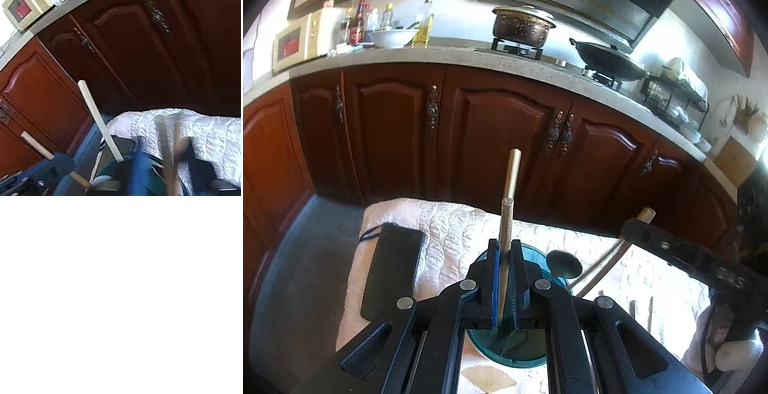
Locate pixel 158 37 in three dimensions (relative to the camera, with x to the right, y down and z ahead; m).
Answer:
(0.129, -0.211, 0.733)

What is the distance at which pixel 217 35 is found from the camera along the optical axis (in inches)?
23.54

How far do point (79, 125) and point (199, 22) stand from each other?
1.01 metres

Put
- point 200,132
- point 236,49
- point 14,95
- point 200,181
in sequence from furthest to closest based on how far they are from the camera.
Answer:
point 14,95
point 236,49
point 200,132
point 200,181

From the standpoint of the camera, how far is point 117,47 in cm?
88.3

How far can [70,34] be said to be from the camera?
965 millimetres

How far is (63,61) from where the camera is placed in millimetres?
1200

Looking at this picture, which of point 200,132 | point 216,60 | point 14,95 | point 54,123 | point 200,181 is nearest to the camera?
point 200,181

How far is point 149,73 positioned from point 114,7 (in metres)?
0.33

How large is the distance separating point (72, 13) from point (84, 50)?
0.21 m

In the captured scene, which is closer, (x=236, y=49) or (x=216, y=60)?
(x=236, y=49)

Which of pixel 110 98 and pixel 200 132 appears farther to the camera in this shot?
pixel 110 98

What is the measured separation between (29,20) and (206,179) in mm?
1542

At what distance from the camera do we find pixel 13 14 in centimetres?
138.9

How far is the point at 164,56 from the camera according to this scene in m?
0.79

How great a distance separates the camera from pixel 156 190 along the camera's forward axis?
0.23m

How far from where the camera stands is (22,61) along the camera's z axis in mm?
1091

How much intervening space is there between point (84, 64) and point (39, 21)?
333mm

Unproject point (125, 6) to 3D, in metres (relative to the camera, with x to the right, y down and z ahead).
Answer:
(0.009, -0.310, 0.692)

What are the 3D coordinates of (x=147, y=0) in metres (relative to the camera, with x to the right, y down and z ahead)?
(0.077, -0.306, 0.630)

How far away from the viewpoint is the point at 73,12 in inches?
32.96

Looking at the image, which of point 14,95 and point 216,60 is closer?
point 216,60

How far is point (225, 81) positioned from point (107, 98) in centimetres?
72.4
